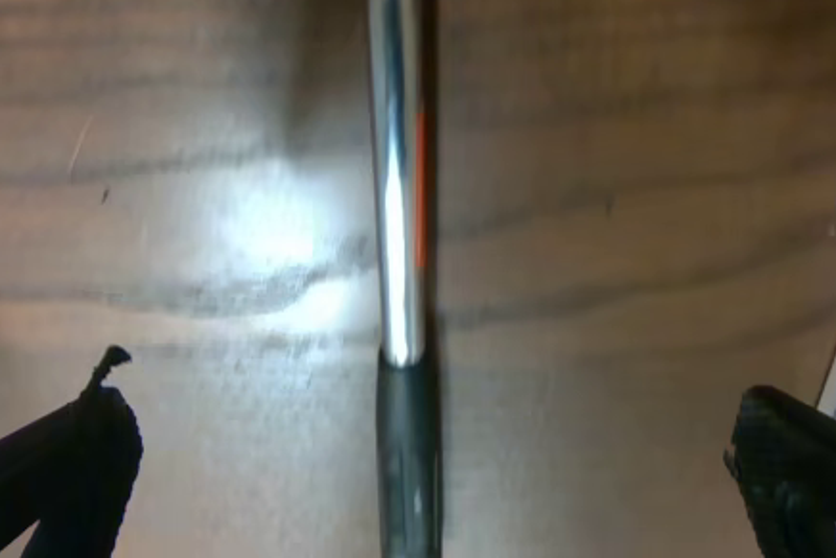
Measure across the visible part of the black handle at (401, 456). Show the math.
True span: about 1.5 cm
Edge pixels: (377, 457), (439, 455)
Span in pixels = sqrt((439 - 377)^2 + (457 - 455)^2) = 62 px
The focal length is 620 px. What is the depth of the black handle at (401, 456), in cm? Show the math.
Distance = focal length * true span / span in pixels = 620 * 1.5 / 62 = 15.0 cm
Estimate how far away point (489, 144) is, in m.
0.12
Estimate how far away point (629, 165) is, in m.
0.12
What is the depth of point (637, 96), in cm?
11.7
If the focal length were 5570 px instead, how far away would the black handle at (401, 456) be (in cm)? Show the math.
Distance = focal length * true span / span in pixels = 5570 * 1.5 / 62 = 134.8 cm
